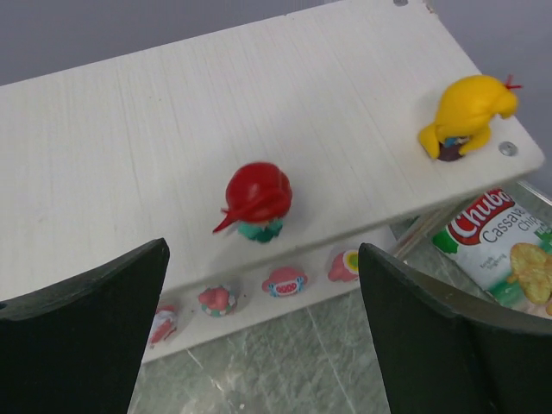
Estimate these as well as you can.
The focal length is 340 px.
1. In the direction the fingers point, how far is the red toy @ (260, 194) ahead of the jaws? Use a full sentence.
The fingertips would come level with the red toy @ (260, 194) after a forward move of 2.7 cm.
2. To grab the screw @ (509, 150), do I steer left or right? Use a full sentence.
In the photo, the screw @ (509, 150) is found to the right of the gripper.
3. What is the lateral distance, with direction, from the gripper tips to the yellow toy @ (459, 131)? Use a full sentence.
In the left-right direction, the yellow toy @ (459, 131) is displaced from the claw by 11.0 cm to the right.
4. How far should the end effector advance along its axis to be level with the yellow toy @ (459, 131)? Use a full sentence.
Along where the gripper points, the separation between its tips and the yellow toy @ (459, 131) is 7.5 cm.
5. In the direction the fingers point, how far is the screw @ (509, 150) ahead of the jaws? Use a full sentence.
Along the gripper's pointing direction, the screw @ (509, 150) lies ahead of the fingertips by 9.4 cm.
